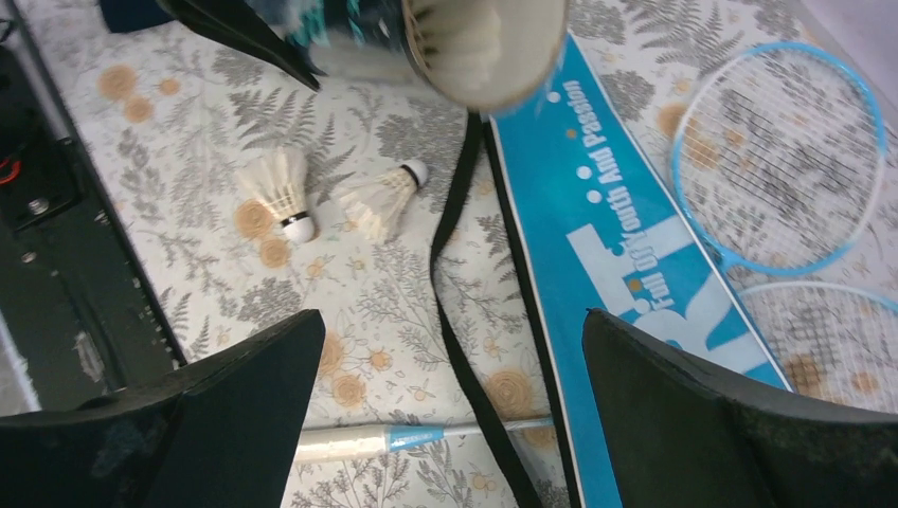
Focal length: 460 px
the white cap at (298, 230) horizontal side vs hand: Left
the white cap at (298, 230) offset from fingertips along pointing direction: 20.5cm
